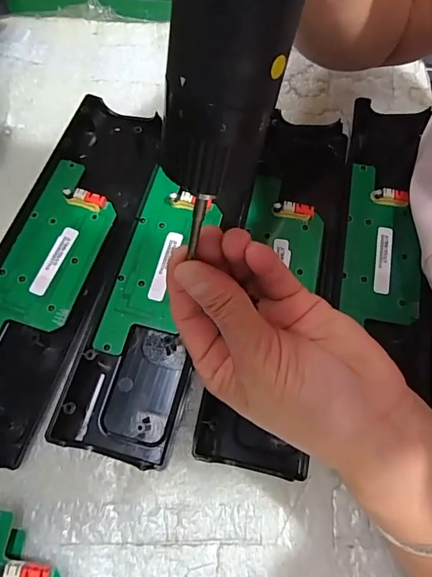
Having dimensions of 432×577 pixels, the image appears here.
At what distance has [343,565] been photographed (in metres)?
0.240

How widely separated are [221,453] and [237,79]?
0.207 meters

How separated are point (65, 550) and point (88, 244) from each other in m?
0.178

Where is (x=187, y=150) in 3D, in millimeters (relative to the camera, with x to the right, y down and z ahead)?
(-8, -43, 124)

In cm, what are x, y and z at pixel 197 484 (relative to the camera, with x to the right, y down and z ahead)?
(-1.0, 11.1, 24.9)

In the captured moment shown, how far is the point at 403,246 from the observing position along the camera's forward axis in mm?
284

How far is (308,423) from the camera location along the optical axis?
170 millimetres

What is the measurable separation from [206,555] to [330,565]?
6.9 cm

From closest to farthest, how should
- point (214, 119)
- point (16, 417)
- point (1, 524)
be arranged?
point (214, 119), point (1, 524), point (16, 417)

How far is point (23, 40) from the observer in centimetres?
34.2

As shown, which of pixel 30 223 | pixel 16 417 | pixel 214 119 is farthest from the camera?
pixel 30 223

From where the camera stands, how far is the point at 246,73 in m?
0.106

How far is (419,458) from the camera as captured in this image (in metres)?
0.176

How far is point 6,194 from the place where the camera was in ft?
0.978

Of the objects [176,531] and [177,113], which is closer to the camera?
[177,113]

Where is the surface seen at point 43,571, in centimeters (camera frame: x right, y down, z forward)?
(-8.6, 14.1, 22.2)

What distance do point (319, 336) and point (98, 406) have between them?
0.465ft

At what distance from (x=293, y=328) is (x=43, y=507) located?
0.576 feet

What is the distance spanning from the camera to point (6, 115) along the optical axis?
32.0 centimetres

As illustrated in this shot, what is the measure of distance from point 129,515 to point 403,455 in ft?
0.511

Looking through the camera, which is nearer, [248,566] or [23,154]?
[248,566]

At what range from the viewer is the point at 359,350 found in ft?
0.618

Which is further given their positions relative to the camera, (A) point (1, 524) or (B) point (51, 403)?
(B) point (51, 403)
